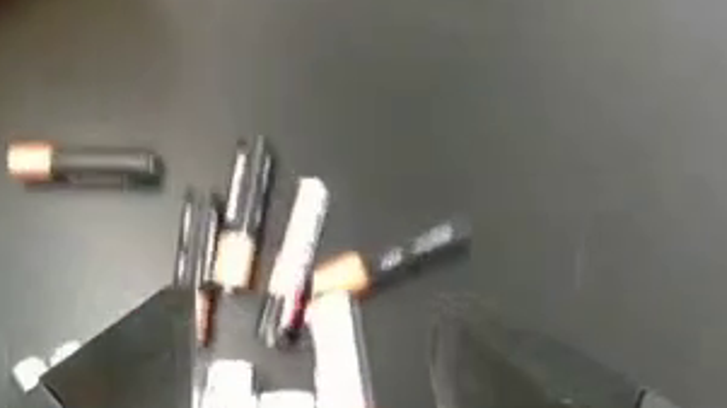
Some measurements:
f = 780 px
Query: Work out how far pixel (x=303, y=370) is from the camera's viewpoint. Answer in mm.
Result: 206 millimeters
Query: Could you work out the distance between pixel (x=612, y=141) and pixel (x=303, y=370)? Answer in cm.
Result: 10.4 centimeters
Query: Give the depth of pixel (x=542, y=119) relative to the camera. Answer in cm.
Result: 22.7 centimeters
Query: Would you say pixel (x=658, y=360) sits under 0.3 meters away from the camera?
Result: yes
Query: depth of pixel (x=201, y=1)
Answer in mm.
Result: 242 millimeters
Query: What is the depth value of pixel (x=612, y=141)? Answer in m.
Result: 0.225 meters
